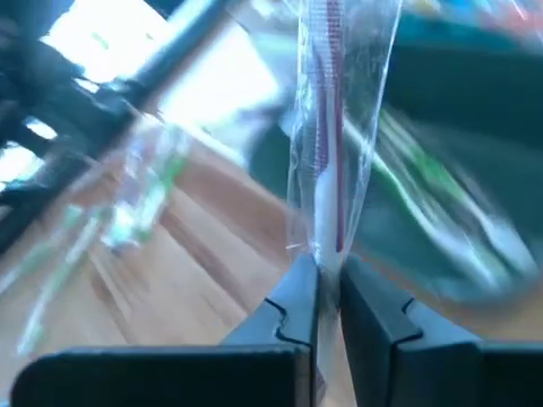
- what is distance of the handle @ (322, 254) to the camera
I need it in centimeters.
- 9.5 cm
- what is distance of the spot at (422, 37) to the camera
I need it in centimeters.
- 28.5 cm
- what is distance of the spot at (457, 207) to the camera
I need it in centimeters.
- 21.8 cm
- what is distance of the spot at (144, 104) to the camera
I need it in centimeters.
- 62.9 cm
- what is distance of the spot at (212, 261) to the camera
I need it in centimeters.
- 34.7 cm
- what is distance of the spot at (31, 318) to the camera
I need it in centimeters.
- 45.7 cm
